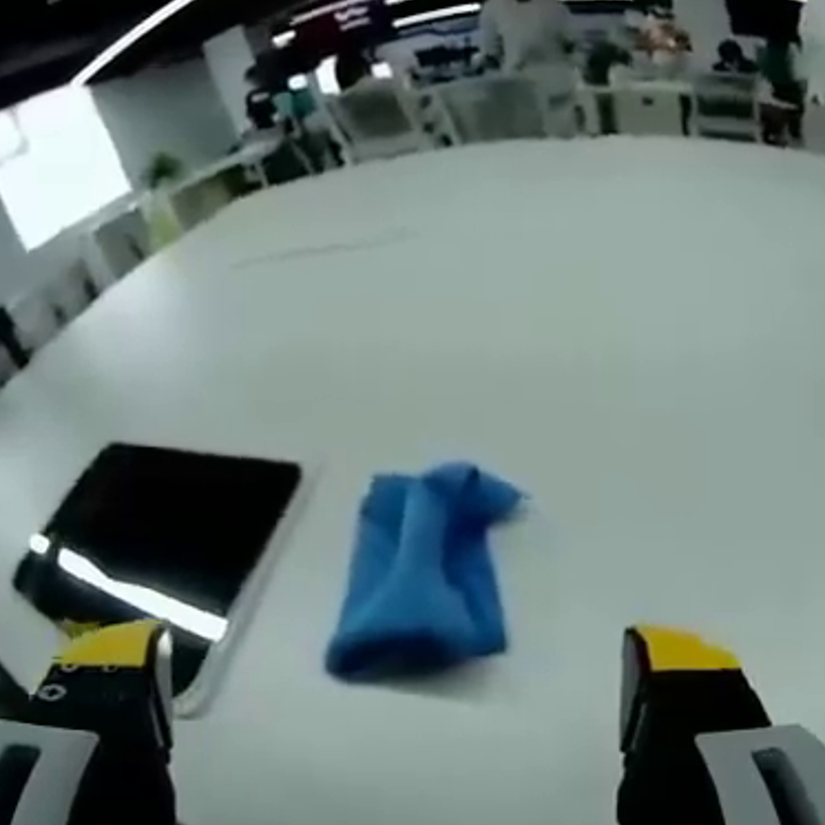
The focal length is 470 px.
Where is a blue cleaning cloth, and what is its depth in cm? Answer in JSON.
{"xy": [423, 611], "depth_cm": 15.4}
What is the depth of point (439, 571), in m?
0.168
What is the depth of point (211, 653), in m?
0.198
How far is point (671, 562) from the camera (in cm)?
17.0
